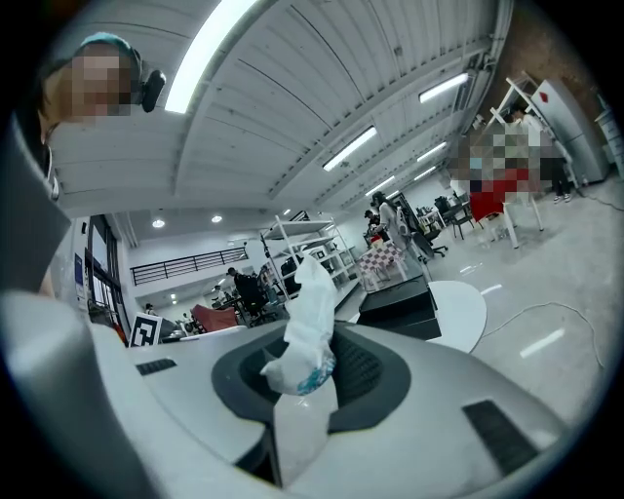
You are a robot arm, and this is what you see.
<question>How far into the scene is the spot at (x=262, y=132), counting from the camera?</question>
<answer>About 183 centimetres.</answer>
<question>Answer this for the image: the spot at (x=295, y=127) closer to the camera than the spot at (x=384, y=300)? (yes/no)</question>
<answer>No.</answer>
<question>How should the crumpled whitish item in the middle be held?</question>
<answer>Gently, with a light pinch.</answer>
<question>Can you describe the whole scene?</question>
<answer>The view is through a round fisheye lens in a large indoor space with a white ribbed ceiling, long strip lights and a shiny pale floor. People are standing or working around tables, with white shelving and office chairs behind. Close to the camera is pale grey gripper hardware, and at the upper left is a person whose face is blurred out.</answer>
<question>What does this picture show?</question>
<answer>A wide fisheye view from a gripper holding a crumpled, whitish plastic-like item, with a large bright workshop and several people in the background.</answer>
